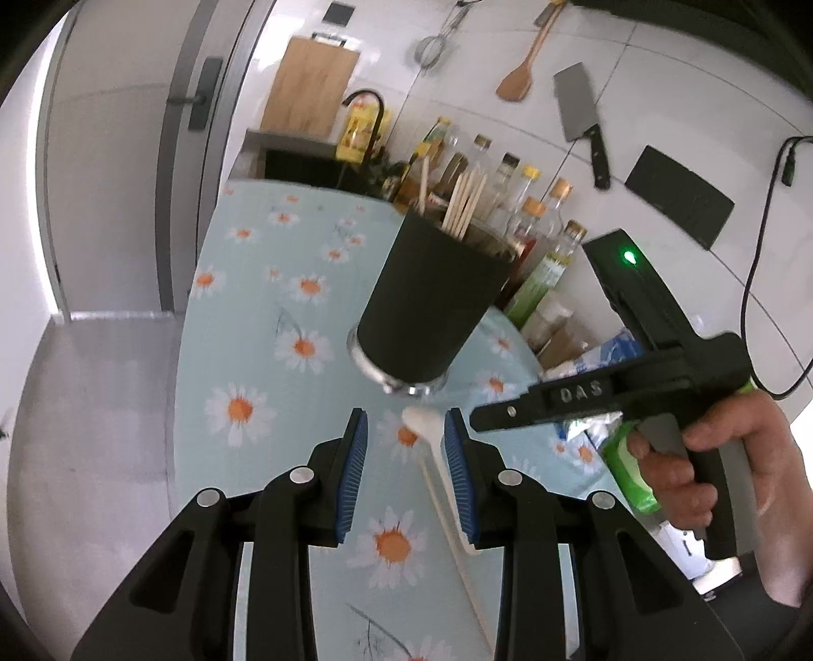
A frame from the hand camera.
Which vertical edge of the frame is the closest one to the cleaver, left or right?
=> right
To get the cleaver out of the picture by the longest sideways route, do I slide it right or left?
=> left
